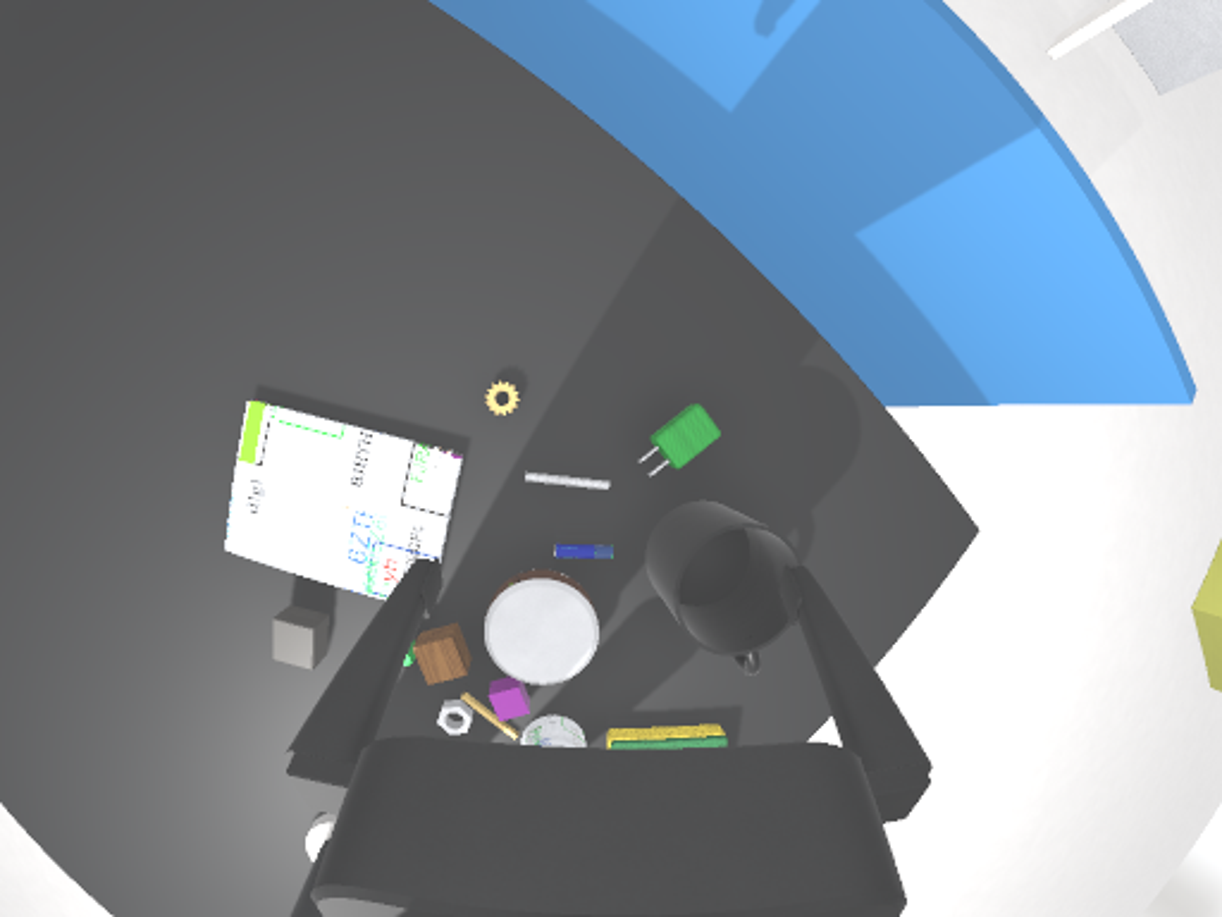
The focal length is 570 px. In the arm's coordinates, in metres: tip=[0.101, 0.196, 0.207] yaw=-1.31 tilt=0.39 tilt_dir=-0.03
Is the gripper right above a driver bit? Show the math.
Driver bit: pixel (566, 481)
Where the gripper would land: (570, 480)
Gap right in the image ≈ -0.002 m
Gap up in the image ≈ 0.000 m
Image right, in the arm's axes = (cos(yaw), sin(yaw)) = (cos(-1.31), sin(-1.31)) = (0.258, -0.966)
Image up, in the arm's axes = (-sin(yaw), cos(yaw)) = (0.966, 0.258)
Move = gap right × image right + gap up × image up = -0.002 × (0.258, -0.966) + 0.000 × (0.966, 0.258) = (-0.001, 0.002) m
New position = tip + move = (0.101, 0.196) + (-0.001, 0.002) = (0.100, 0.198) m
Length of the move = √((-0.001)² + 0.002²) = 0.002 m
Lined up (within 0.02 m)? 0.002 < 0.02, so yes
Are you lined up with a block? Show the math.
Block: pixel (442, 653)
Where the gripper would land: (570, 480)
Gap right in the image ≈ -0.096 m
Gap up in the image ≈ -0.128 m
Image right, in the arm's axes = (cos(yaw), sin(yaw)) = (cos(-1.31), sin(-1.31)) = (0.258, -0.966)
Image up, in the arm's axes = (-sin(yaw), cos(yaw)) = (0.966, 0.258)
Move = gap right × image right + gap up × image up = -0.096 × (0.258, -0.966) + (-0.128) × (0.966, 0.258) = (-0.148, 0.060) m
New position = tip + move = (0.101, 0.196) + (-0.148, 0.060) = (-0.047, 0.256) m
Length of the move = √((-0.148)² + 0.060²) = 0.160 m
Lined up (within 0.02 m)? 0.160 ≥ 0.02, so no
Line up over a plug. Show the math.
Plug: pixel (683, 438)
Where the gripper would land: (570, 480)
Gap right in the image ≈ 0.080 m
Gap up in the image ≈ 0.033 m
Image right, in the arm's axes = (cos(yaw), sin(yaw)) = (cos(-1.31), sin(-1.31)) = (0.258, -0.966)
Image up, in the arm's axes = (-sin(yaw), cos(yaw)) = (0.966, 0.258)
Move = gap right × image right + gap up × image up = 0.080 × (0.258, -0.966) + 0.033 × (0.966, 0.258) = (0.053, -0.069) m
New position = tip + move = (0.101, 0.196) + (0.053, -0.069) = (0.154, 0.127) m
Length of the move = √(0.053² + (-0.069)²) = 0.087 m
Lined up already (within 0.02 m)? 0.087 ≥ 0.02, so no
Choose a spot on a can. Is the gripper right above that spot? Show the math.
Can: pixel (540, 626)
Where the gripper would land: (570, 480)
Gap right in the image ≈ -0.023 m
Gap up in the image ≈ -0.104 m
Image right, in the arm's axes = (cos(yaw), sin(yaw)) = (cos(-1.31), sin(-1.31)) = (0.258, -0.966)
Image up, in the arm's axes = (-sin(yaw), cos(yaw)) = (0.966, 0.258)
Move = gap right × image right + gap up × image up = -0.023 × (0.258, -0.966) + (-0.104) × (0.966, 0.258) = (-0.106, -0.005) m
New position = tip + move = (0.101, 0.196) + (-0.106, -0.005) = (-0.005, 0.191) m
Length of the move = √((-0.106)² + (-0.005)²) = 0.106 m
Lined up (within 0.02 m)? 0.106 ≥ 0.02, so no
